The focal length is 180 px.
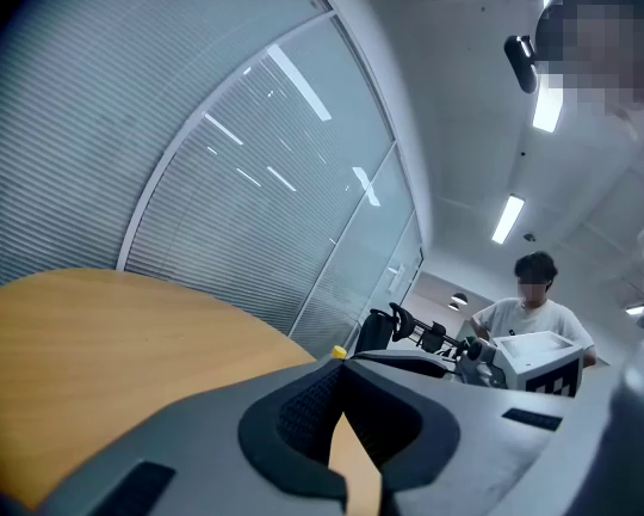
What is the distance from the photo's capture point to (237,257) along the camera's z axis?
2.819 ft

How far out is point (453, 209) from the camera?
10.058ft

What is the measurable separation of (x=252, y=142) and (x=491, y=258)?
4.960 metres

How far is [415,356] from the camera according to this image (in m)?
0.158

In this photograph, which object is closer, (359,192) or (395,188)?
(359,192)

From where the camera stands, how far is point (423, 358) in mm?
153

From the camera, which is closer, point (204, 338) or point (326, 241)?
point (204, 338)

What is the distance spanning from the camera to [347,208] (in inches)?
51.40

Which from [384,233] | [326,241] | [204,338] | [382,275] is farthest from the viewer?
[382,275]

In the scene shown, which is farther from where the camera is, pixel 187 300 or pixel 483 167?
pixel 483 167

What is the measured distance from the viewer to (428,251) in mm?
3871

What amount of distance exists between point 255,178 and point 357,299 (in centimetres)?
157.4

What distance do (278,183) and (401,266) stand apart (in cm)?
234.9

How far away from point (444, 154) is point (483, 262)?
2.777 meters

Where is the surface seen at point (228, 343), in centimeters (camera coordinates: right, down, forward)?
(-29.9, 26.0, 50.3)

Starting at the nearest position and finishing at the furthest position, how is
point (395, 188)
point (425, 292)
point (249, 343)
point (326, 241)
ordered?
point (249, 343) < point (326, 241) < point (395, 188) < point (425, 292)

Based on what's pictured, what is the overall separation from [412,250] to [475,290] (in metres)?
2.184

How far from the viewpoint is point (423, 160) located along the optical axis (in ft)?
6.180

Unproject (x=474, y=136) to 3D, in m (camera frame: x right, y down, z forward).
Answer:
(1.925, -1.665, 1.661)

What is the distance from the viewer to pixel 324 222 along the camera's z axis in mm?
1201

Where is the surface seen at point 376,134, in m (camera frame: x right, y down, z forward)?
(0.392, -0.963, 1.217)

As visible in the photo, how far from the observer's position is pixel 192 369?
1.079 feet

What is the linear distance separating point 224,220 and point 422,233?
2936mm
